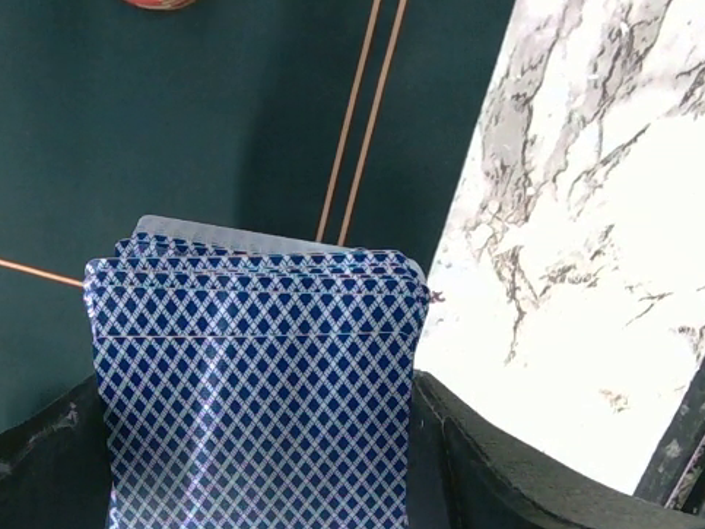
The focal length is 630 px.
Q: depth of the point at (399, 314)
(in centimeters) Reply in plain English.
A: 12.1 cm from the camera.
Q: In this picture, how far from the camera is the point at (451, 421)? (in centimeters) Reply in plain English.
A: Looks like 10.9 cm.
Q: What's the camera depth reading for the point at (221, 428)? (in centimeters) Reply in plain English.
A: Depth: 12.5 cm.
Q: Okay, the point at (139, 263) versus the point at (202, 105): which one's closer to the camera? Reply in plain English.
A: That's the point at (139, 263).
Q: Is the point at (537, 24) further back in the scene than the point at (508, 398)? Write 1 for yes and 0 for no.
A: 0
